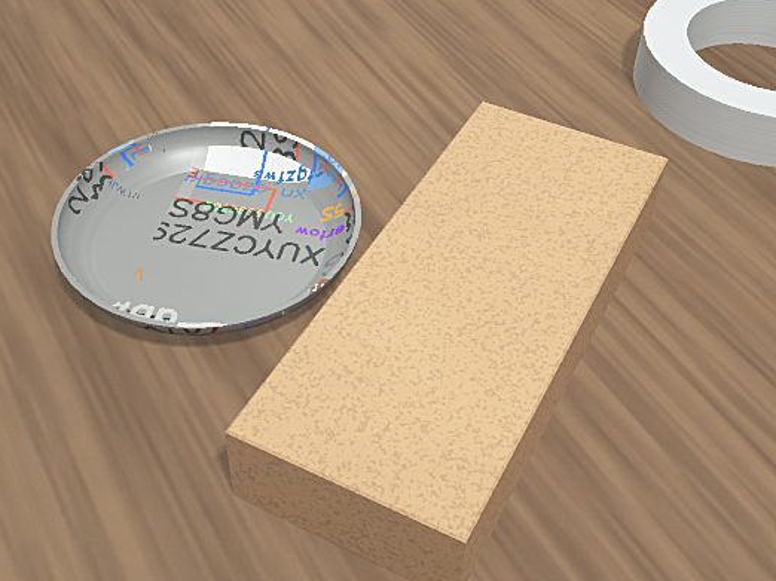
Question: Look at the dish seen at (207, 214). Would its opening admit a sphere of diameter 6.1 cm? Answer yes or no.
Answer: Yes

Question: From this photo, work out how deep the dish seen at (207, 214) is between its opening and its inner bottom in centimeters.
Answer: 1.3

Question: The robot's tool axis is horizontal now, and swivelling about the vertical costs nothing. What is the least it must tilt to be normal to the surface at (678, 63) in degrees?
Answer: 90

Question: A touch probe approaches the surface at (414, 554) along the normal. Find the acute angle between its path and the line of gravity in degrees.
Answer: 90

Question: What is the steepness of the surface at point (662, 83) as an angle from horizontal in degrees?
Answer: 90

